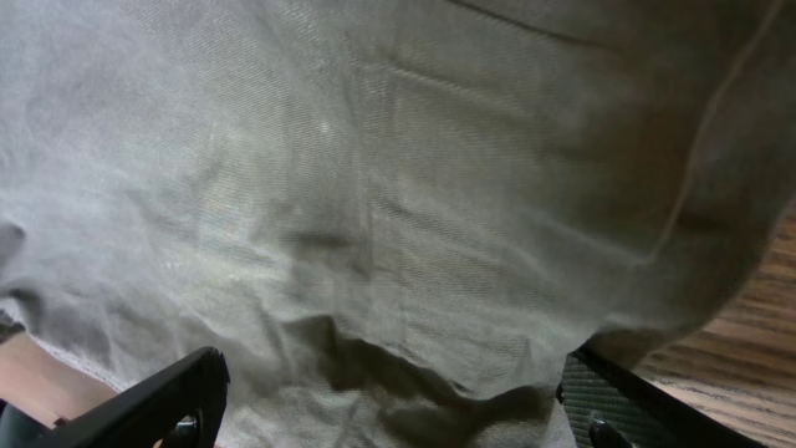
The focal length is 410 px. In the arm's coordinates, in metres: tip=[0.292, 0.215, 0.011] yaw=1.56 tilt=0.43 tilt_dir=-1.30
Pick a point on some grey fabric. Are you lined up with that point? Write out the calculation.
Grey fabric: at (382, 193)
Going straight down, the gripper lands at: (421, 319)
Offset right in the image ≈ -0.011 m
Offset up in the image ≈ 0.036 m
Image right, in the arm's axes = (cos(yaw), sin(yaw)) = (cos(1.56), sin(1.56)) = (0.011, 1.000)
Image up, in the arm's axes = (-sin(yaw), cos(yaw)) = (-1.000, 0.011)
Move = offset right × image right + offset up × image up = -0.011 × (0.011, 1.000) + 0.036 × (-1.000, 0.011) = (-0.036, -0.011) m
Goal = tip + move = (0.292, 0.215) + (-0.036, -0.011) = (0.256, 0.204) m
Distance to move = √((-0.036)² + (-0.011)²) = 0.038 m
Lined up (within 0.02 m)? 0.038 ≥ 0.02, so no
